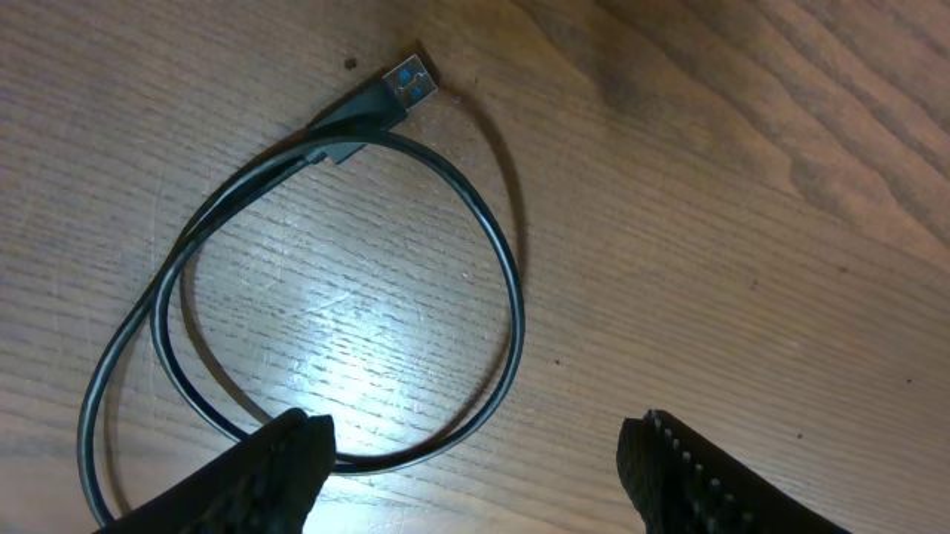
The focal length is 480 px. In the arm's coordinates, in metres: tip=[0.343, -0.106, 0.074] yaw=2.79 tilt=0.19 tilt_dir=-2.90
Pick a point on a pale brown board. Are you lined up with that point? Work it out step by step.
Pale brown board: pixel (723, 128)
Where the gripper would land: (439, 281)
Error right in the image ≈ 0.100 m
Error up in the image ≈ 0.054 m
Image right, in the arm's axes = (cos(yaw), sin(yaw)) = (cos(2.79), sin(2.79)) = (-0.939, 0.344)
Image up, in the arm's axes = (-sin(yaw), cos(yaw)) = (-0.344, -0.939)
Move = error right * image right + error up * image up = 0.100 * (-0.939, 0.344) + 0.054 * (-0.344, -0.939) = (-0.112, -0.016) m
Goal = tip + move = (0.343, -0.106) + (-0.112, -0.016) = (0.231, -0.122) m
Distance to move = sqrt((-0.112)^2 + (-0.016)^2) = 0.113 m
Lined up (within 0.02 m)? 0.113 >= 0.02, so no
